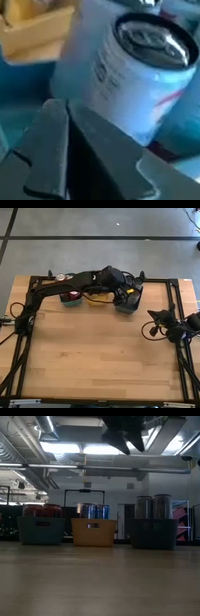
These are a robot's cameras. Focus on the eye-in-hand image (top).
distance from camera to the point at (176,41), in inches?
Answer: 10.5 in
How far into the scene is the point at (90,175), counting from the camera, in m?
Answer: 0.085 m
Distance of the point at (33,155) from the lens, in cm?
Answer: 7.3 cm
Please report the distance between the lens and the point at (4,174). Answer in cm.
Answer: 6.6 cm
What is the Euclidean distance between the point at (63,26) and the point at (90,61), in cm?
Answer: 16.5 cm
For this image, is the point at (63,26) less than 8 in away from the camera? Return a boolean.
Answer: False
